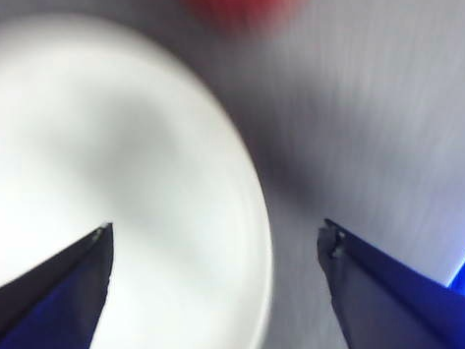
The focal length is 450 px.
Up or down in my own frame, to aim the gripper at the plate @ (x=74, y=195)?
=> down
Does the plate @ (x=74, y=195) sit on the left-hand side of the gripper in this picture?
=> Yes
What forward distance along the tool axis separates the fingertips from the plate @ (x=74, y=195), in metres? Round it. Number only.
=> 0.09
